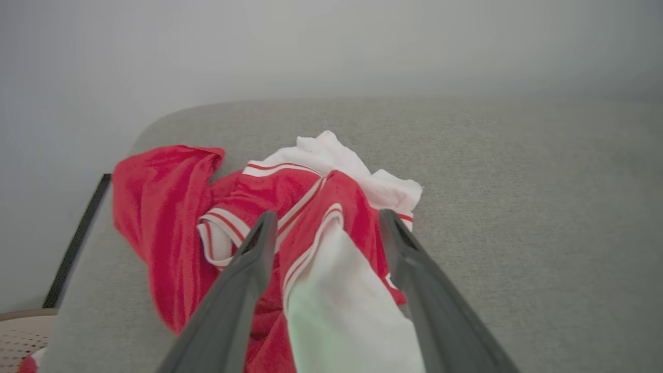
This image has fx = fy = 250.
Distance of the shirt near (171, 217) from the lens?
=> It's roughly 208mm from the lens.
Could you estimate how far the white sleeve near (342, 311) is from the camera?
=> The white sleeve near (342, 311) sits about 133mm away.
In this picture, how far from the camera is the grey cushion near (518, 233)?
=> 240mm.
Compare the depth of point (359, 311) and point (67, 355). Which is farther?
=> Point (67, 355) is deeper.
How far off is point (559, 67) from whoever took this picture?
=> It's 456mm away.
